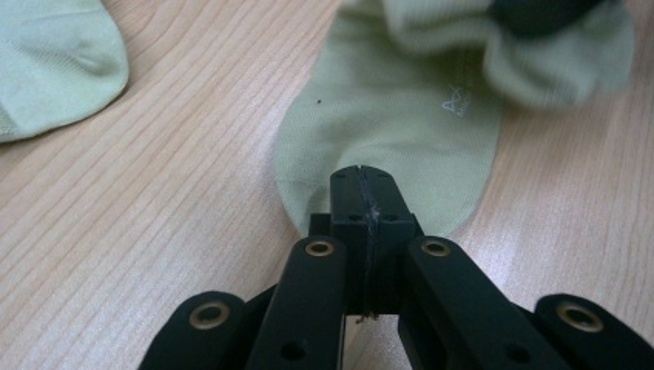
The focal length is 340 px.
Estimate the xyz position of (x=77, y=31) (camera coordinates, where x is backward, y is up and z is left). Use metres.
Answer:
(-0.130, 0.060, 0.097)

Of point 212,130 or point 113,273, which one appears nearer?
point 113,273

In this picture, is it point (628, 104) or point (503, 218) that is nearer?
point (503, 218)

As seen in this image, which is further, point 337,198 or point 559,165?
point 559,165

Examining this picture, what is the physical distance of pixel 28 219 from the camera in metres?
0.111

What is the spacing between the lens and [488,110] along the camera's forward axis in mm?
119

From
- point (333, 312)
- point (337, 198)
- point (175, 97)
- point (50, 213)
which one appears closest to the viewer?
point (333, 312)

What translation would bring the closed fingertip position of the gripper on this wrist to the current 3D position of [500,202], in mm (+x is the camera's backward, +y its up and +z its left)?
(-3, 1, -51)

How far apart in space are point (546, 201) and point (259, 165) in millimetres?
102

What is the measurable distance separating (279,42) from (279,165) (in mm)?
69

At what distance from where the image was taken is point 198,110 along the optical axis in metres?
0.131

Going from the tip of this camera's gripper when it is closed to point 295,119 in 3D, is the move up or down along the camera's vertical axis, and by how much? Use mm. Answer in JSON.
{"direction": "up", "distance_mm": 30}

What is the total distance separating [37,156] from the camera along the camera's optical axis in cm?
12.2

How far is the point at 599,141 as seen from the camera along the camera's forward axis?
12.8 cm

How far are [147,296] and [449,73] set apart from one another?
0.128 metres

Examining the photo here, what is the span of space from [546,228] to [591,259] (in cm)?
1.6

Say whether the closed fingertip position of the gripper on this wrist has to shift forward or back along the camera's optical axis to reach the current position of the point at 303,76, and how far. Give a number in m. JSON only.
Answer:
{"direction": "forward", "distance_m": 0.026}

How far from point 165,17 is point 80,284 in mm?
119

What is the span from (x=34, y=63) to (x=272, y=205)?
0.113 metres

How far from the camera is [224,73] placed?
139 mm

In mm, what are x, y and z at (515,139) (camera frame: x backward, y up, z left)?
(-128, 18, -72)

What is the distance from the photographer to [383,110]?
0.116 m

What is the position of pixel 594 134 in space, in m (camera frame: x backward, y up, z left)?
(-0.129, 0.020, -0.104)

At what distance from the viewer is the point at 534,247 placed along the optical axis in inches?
4.32

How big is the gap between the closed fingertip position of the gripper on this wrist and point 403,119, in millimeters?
34

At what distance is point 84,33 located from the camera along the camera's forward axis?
0.423 ft

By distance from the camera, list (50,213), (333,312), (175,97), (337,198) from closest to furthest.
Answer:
(333,312) < (337,198) < (50,213) < (175,97)
